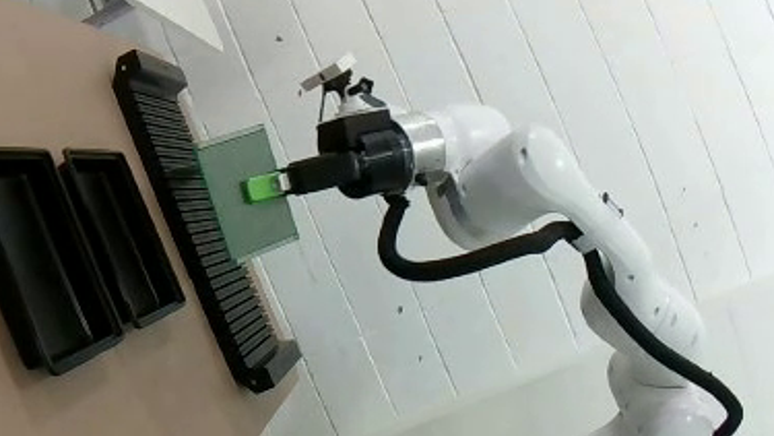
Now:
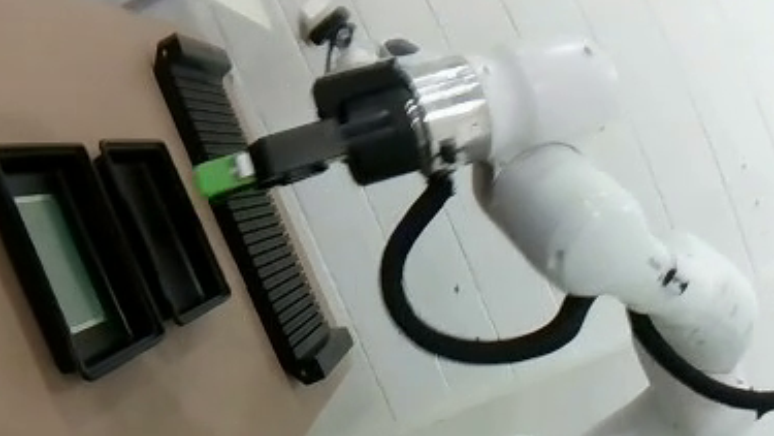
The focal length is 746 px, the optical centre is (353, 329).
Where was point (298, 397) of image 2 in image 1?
[248, 405]
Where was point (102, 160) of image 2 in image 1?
[65, 167]
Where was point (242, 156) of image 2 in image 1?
moved
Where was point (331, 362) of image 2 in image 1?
[280, 372]
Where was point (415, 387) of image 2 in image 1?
[359, 406]
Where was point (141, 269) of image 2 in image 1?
[102, 274]
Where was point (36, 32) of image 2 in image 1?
[4, 42]
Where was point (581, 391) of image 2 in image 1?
[522, 409]
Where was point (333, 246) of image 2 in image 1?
[278, 266]
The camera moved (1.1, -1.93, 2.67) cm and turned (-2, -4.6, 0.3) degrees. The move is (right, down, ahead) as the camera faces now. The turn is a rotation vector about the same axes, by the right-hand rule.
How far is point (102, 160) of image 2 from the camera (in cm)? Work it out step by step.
In image 1: (65, 167)
Lens distortion: too large to triangulate
Depth by eye ≈ 64.3 cm
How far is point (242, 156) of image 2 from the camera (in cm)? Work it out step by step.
In image 1: it moved, so can't triangulate
Depth by eye ≈ 51.3 cm
